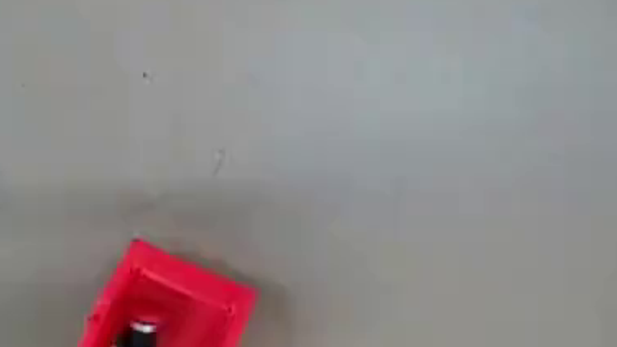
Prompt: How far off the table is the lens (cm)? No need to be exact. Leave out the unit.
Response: 56

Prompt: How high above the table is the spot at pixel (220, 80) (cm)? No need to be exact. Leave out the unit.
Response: 0

